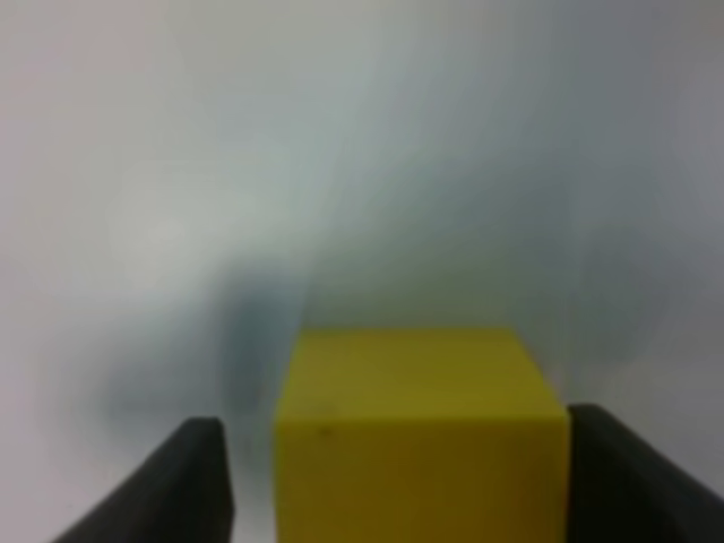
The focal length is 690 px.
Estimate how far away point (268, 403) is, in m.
0.129
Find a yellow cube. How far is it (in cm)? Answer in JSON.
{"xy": [419, 434], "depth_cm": 9.0}
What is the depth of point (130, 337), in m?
0.126
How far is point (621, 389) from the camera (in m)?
0.128
